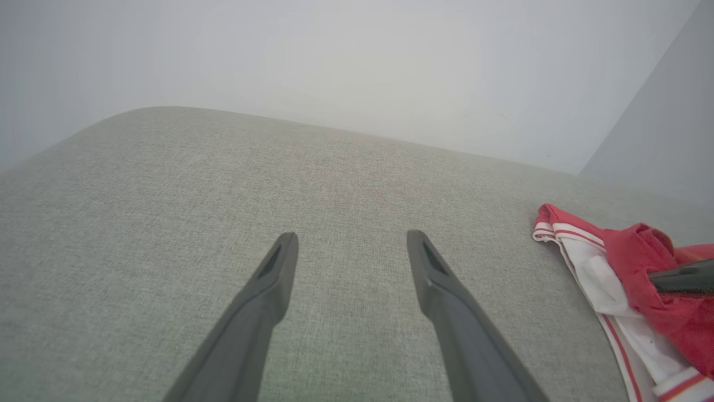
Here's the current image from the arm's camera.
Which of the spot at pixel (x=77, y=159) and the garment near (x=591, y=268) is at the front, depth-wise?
The garment near (x=591, y=268) is the nearer one.

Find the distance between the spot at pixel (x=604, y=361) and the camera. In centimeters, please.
It's 16.9 cm away.

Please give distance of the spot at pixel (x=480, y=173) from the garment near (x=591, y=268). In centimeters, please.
Around 16.1 cm.

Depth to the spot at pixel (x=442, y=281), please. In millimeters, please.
It's about 77 mm away.

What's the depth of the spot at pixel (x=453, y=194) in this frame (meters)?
Maybe 0.291 m.

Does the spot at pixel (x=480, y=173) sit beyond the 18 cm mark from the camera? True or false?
True

